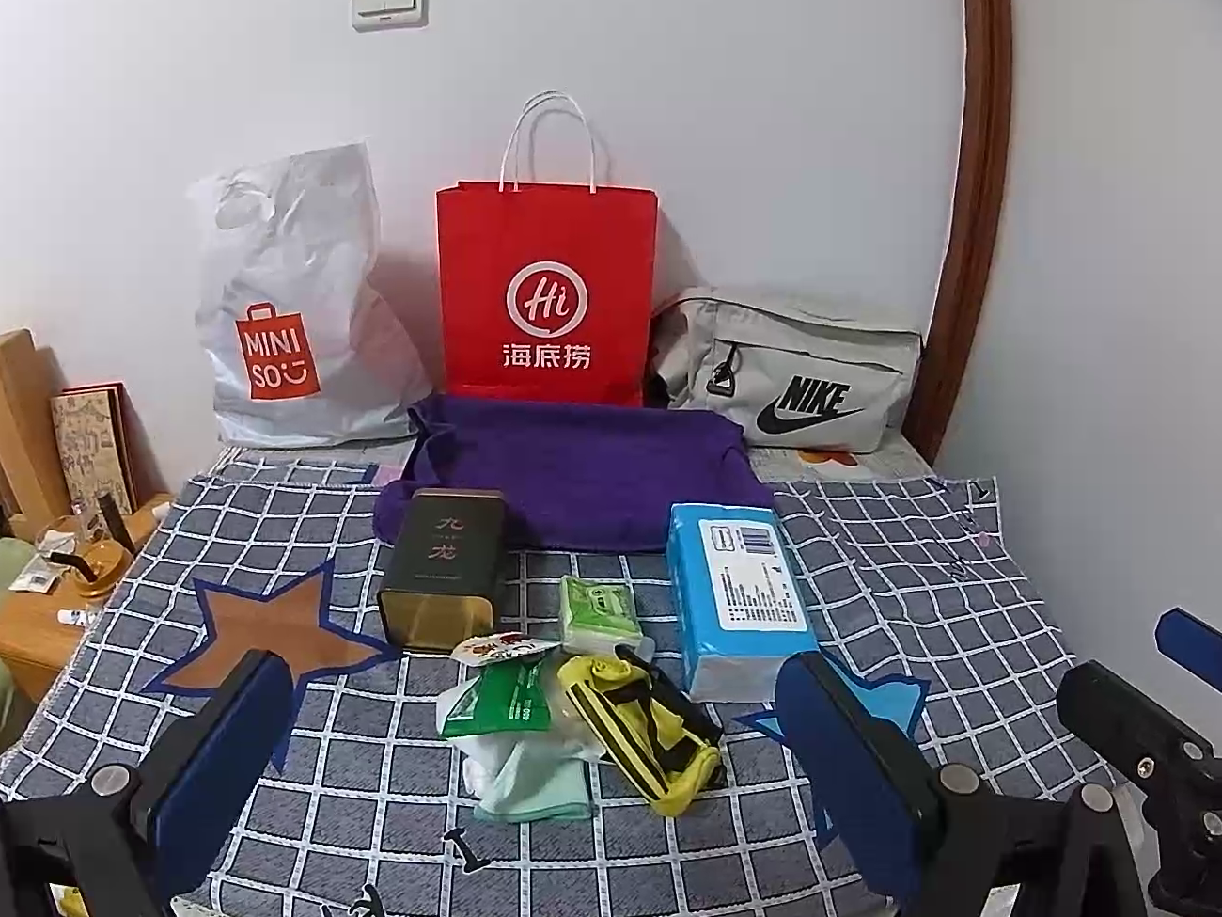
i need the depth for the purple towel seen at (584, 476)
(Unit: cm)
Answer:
around 58.9 centimetres
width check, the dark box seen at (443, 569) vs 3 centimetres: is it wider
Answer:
yes
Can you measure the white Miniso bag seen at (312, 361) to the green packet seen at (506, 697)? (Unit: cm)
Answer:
around 39.6 centimetres
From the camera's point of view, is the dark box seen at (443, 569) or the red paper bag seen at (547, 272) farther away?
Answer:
the red paper bag
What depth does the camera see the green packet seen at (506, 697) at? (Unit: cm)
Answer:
around 29.7 centimetres
